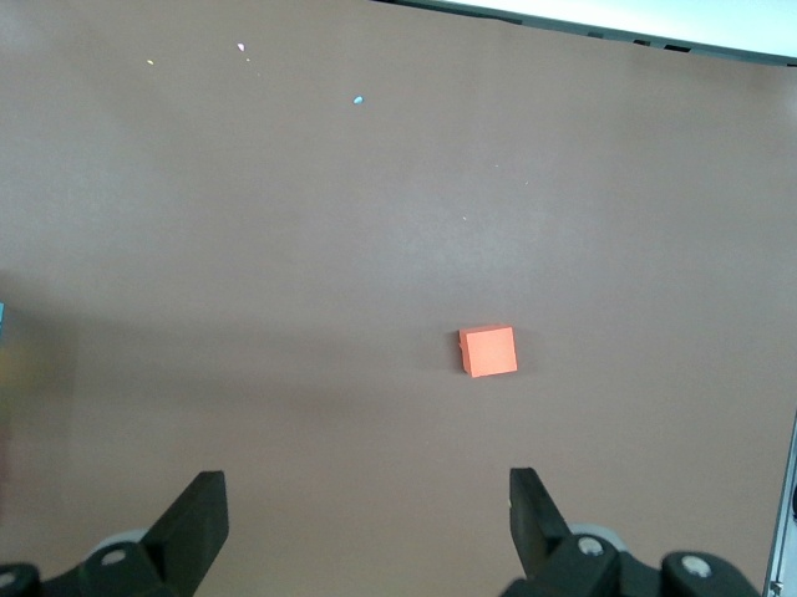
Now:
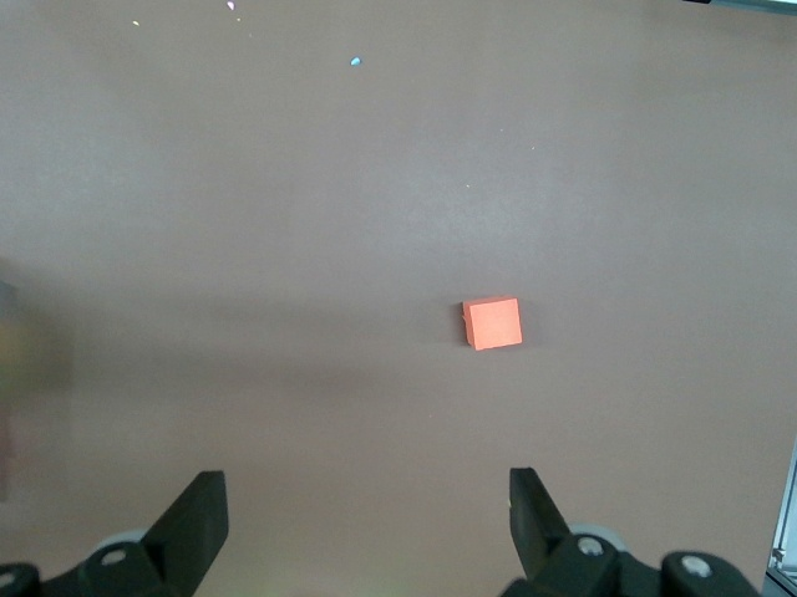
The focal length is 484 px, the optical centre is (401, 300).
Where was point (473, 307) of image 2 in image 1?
[470, 335]
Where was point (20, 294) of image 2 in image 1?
[26, 318]
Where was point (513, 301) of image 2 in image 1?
[508, 330]
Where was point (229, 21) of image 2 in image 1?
[239, 61]
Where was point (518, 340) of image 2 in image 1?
[513, 367]
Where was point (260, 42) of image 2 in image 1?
[268, 81]
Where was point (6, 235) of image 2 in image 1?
[16, 261]
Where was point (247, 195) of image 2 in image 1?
[251, 225]
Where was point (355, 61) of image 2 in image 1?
[358, 100]
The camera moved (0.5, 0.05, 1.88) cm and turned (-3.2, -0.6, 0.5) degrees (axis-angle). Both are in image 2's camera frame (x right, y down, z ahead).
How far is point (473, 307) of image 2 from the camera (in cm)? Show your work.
Match in image 1: (470, 335)
Lens distortion: small
Corrected for the turn = (470, 335) rotated by (3.2, 0.6, -0.5) degrees = (475, 307)
Parallax in x = 475 − 473 = 2 px, too small to triangulate
Depth by eye ≈ 61.7 cm
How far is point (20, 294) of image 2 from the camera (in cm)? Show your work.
Match in image 1: (26, 318)
Lens distortion: small
Corrected for the turn = (26, 318) rotated by (3.2, 0.6, -0.5) degrees = (34, 294)
Parallax in x = 34 − 20 = 14 px
Pixels from centre = 34 − 401 = -367 px
Depth = (focal length × move right − pixels from centre × move ahead) ÷ parallax = (484 × 0.5 − (-367) × 1.88) ÷ 14 = (242 − (-689.96)) ÷ 14 = 931.96 ÷ 14 = 66.6 cm
